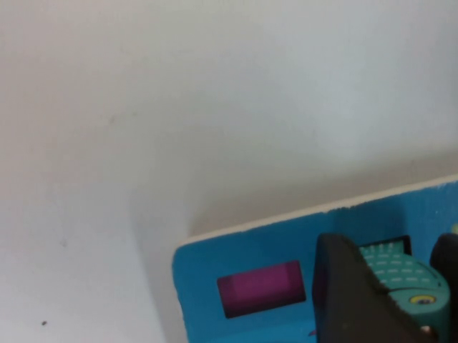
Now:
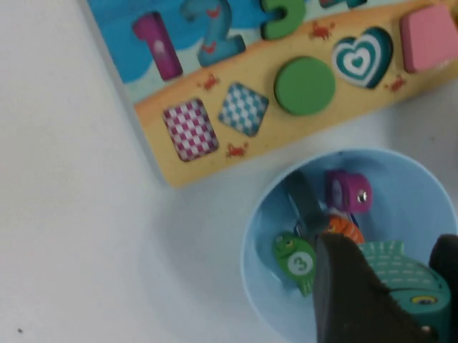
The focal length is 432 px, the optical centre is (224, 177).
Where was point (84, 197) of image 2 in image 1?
out of view
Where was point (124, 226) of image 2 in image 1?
out of view
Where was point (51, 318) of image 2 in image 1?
out of view
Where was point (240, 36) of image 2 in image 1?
out of view
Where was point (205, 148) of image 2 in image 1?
out of view
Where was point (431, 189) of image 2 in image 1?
out of view
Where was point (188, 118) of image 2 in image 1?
out of view
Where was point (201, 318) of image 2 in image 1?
out of view
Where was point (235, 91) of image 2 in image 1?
out of view
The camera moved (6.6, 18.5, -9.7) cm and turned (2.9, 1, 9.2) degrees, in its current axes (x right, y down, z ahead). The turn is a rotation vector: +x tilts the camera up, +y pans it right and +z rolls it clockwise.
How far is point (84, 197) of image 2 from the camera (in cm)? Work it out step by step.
In image 1: out of view, so can't triangulate
Estimated depth ≈ 24.6 cm
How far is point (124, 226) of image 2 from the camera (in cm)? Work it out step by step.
In image 1: out of view, so can't triangulate
Estimated depth ≈ 25.0 cm
